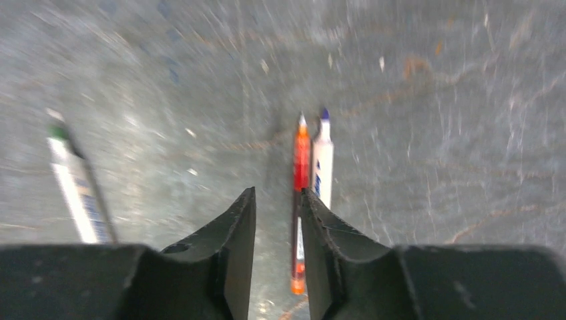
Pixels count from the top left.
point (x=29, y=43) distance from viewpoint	148 mm
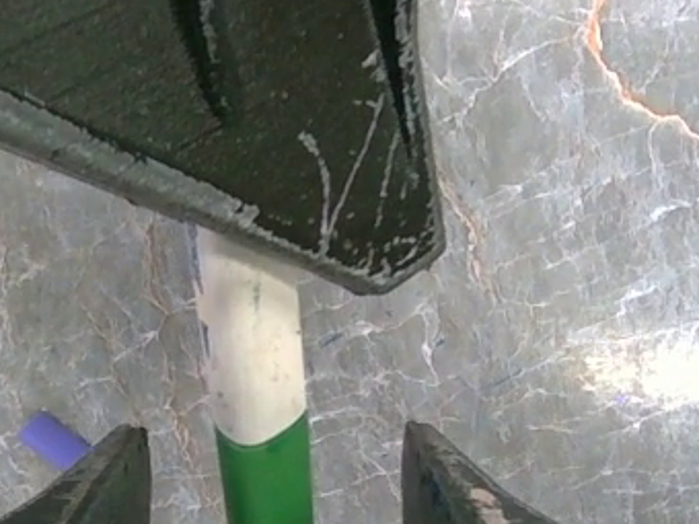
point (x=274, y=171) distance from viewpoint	92 mm
